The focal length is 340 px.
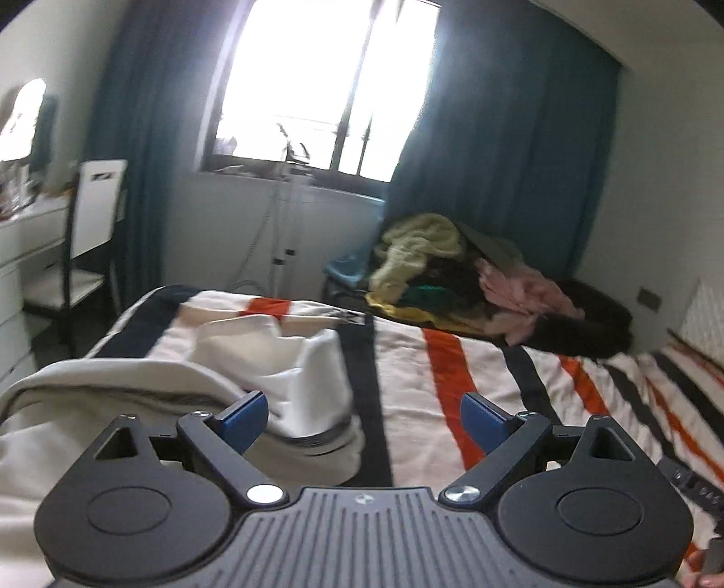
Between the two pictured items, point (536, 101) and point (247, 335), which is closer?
point (247, 335)

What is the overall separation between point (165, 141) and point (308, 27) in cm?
106.5

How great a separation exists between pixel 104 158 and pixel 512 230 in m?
2.490

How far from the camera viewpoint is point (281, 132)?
1.395 m

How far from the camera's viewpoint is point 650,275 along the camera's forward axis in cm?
132.8

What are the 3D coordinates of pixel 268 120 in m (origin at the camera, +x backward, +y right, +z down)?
(-1.669, -0.550, -1.118)

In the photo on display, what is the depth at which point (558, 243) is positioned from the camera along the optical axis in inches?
73.24

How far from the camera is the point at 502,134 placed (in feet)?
5.162

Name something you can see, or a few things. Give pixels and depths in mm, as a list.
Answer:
- striped bedspread (421, 389): 624 mm
- cream-white garment (272, 362): 500 mm
- white chair (91, 226): 1006 mm

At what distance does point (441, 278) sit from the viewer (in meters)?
1.452

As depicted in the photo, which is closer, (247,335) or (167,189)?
(247,335)

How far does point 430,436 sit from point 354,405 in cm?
13.0

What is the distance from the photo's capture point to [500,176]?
5.532 ft

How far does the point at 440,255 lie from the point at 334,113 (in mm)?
1042

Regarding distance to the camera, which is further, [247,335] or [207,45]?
[207,45]

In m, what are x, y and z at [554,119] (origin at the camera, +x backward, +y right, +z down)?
(-1.542, 1.139, -1.169)

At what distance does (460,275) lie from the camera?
1.470 metres

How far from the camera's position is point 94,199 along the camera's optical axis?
3.180 feet
